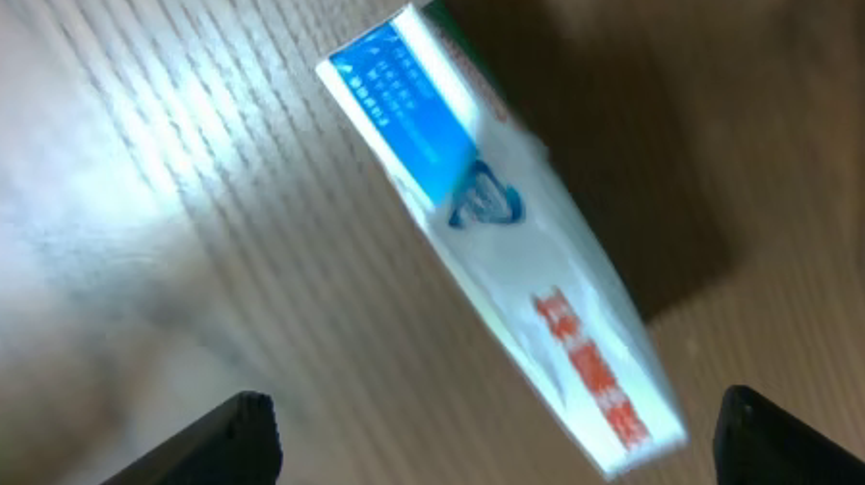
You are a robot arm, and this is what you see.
1. Compute the lateral displacement of the slim box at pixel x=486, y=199 from the center of the fingertips. No need to be exact. Tell me briefly.
From here, 2 millimetres right.
2. if the hand moves 20 millimetres straight ahead, does it still fall short of the slim box
yep
